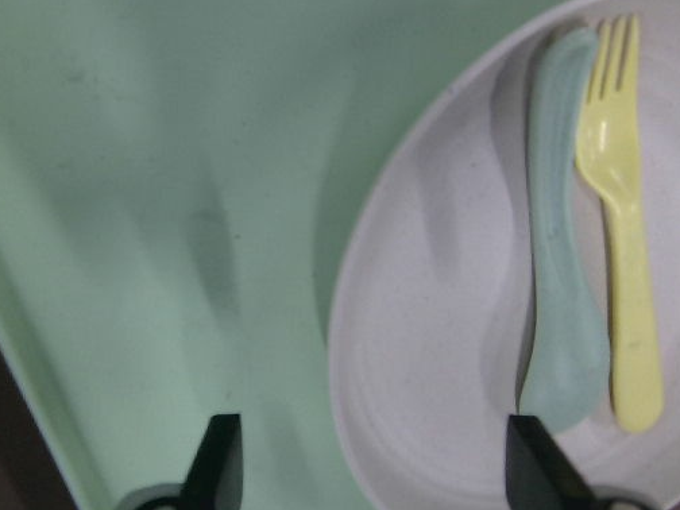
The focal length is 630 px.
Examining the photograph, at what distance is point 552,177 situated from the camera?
0.212 m

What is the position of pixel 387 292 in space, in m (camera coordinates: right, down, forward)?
(0.016, 0.012, 0.211)

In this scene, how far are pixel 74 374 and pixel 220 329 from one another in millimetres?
44

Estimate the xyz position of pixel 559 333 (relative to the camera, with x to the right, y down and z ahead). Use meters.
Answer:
(0.080, 0.029, 0.235)

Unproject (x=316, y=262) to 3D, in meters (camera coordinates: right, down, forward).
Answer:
(-0.008, 0.002, 0.200)

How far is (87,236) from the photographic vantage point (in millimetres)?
173

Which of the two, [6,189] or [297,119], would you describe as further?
[297,119]

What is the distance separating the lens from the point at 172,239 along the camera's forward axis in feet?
0.595

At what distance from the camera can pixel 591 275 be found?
24.2cm

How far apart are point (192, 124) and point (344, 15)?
54 mm

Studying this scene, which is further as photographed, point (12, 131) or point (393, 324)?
point (393, 324)

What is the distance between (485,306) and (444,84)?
0.267 ft

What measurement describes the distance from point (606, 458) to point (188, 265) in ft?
0.653

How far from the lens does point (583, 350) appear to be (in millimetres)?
239

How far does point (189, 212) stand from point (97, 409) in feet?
0.219

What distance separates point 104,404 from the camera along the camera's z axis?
0.190m

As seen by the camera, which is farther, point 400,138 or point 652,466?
point 652,466

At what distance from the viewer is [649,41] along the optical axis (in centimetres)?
21.6

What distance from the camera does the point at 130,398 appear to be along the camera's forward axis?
19.2 cm

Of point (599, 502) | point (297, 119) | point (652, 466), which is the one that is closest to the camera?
point (599, 502)

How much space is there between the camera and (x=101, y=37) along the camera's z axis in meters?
0.159

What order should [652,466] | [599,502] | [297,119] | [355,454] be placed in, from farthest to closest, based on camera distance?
[652,466]
[355,454]
[297,119]
[599,502]

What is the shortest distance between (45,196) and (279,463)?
0.116 meters
